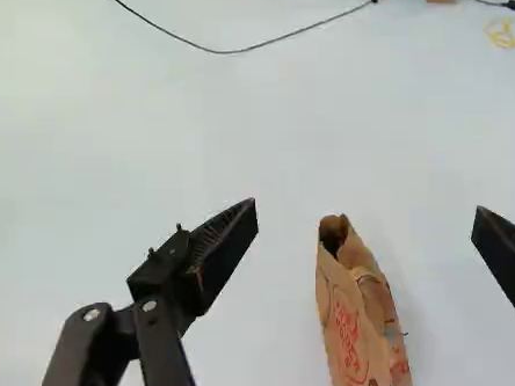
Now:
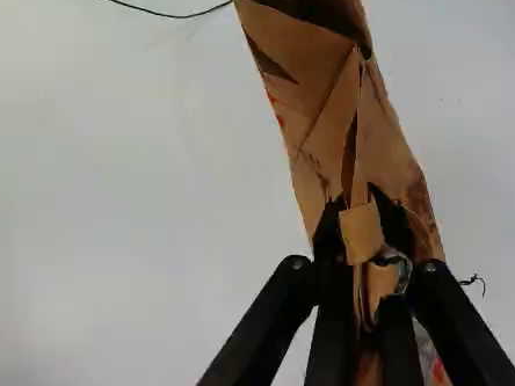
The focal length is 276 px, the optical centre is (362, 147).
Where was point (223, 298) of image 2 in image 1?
[220, 321]
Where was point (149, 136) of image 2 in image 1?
[170, 151]
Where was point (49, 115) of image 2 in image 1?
[78, 127]
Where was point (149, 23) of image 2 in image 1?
[188, 58]
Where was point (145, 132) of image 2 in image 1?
[168, 147]
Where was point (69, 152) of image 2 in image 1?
[89, 161]
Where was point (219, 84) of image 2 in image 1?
[245, 109]
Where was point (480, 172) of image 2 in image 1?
[503, 201]
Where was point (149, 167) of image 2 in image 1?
[165, 179]
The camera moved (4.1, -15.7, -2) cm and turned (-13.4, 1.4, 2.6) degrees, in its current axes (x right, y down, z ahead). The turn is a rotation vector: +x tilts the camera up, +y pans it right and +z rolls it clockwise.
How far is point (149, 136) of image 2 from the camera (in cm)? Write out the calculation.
Match in image 1: (170, 151)
Lens distortion: small
Corrected for the turn = (170, 151) rotated by (13.4, -1.4, -2.6) degrees = (155, 94)
Shift in y = 94 - 136 = -42 px
Pixels from centre = 94 - 147 = -53 px
Depth = (focal length · move down - pixels from centre · move ahead) / shift = (276 · (-15.7) - (-53) · (-2)) / (-42) = (-4333.2 - 106) / (-42) = -4439.2 / (-42) = 105.7 cm
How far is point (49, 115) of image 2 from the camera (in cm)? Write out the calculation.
Match in image 1: (78, 127)
Lens distortion: too large to triangulate
Depth ≈ 110.0 cm
